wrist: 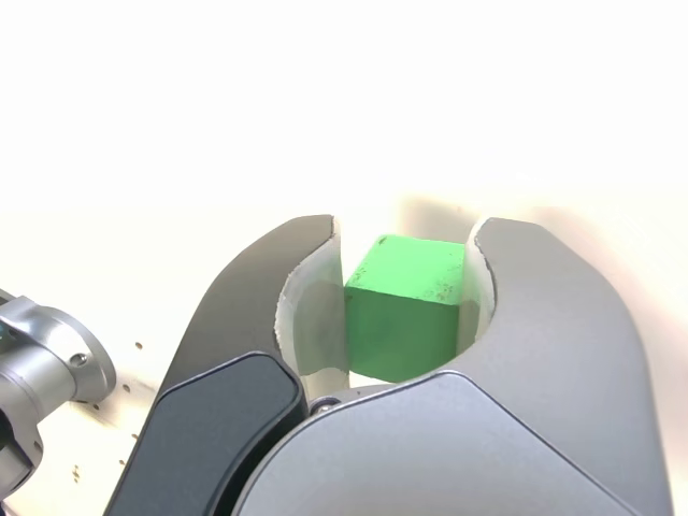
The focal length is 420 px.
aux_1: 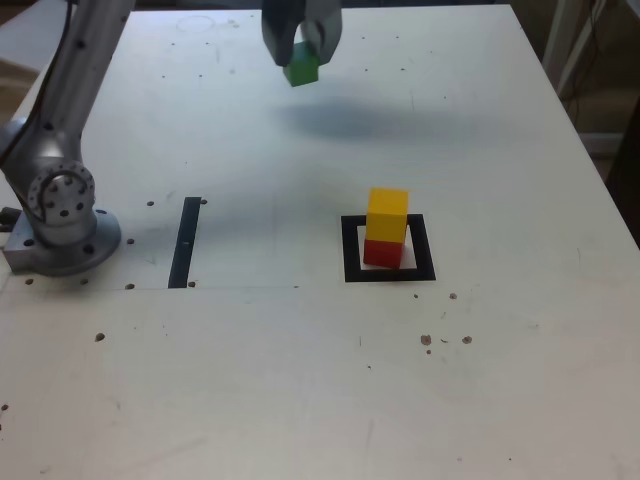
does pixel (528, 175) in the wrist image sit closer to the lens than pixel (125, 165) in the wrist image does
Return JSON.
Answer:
{"estimate": true}
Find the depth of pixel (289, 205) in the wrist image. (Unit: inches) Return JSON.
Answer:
{"estimate_in": 9.6}
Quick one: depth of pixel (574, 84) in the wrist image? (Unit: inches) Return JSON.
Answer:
{"estimate_in": 6.7}
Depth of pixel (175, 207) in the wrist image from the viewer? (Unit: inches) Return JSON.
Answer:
{"estimate_in": 10.8}
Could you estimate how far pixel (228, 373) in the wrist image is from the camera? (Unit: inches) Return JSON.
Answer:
{"estimate_in": 2.8}
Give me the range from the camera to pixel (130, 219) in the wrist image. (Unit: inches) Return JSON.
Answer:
{"estimate_in": 11.6}
